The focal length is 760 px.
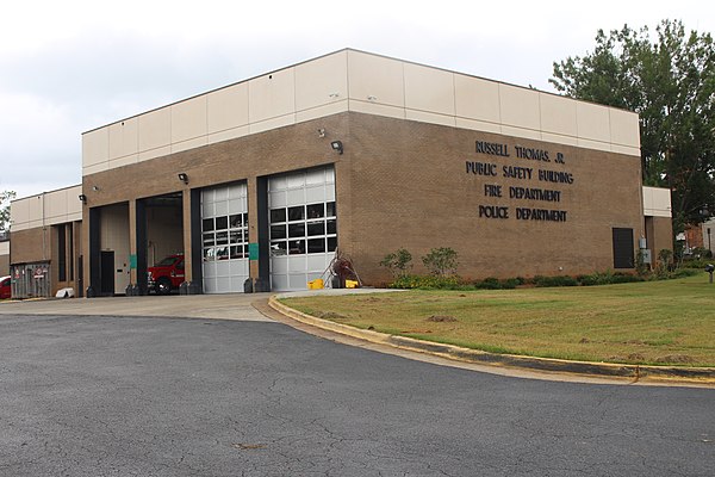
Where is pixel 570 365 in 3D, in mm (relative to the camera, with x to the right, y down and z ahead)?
(2866, 1710, 10281)

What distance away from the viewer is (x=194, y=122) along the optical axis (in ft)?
116

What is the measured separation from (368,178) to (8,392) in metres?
21.5

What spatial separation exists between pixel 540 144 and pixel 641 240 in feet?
31.3

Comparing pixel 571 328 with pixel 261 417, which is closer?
pixel 261 417

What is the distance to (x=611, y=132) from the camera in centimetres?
4059

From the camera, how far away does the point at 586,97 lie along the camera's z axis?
6469cm

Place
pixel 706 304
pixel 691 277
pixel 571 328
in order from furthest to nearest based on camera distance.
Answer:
pixel 691 277
pixel 706 304
pixel 571 328

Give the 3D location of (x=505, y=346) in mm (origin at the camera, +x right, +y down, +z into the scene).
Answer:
(2270, 1650, 11680)

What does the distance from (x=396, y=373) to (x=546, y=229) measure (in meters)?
27.7

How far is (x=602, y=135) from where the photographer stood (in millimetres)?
40031

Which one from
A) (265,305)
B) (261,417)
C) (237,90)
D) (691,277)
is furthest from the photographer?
(691,277)

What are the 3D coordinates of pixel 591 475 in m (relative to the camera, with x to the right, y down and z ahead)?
(1.68, 1.69, 5.46)

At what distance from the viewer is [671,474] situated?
546cm

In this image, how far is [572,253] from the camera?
37.5 metres

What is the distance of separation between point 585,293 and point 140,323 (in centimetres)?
1428

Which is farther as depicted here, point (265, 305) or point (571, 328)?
point (265, 305)

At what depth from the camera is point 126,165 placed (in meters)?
39.6

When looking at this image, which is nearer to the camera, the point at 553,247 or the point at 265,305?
the point at 265,305

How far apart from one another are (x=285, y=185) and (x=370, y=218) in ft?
16.1

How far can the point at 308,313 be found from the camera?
17.2m

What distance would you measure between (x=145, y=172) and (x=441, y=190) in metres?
15.6

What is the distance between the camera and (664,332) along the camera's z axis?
13.0 meters
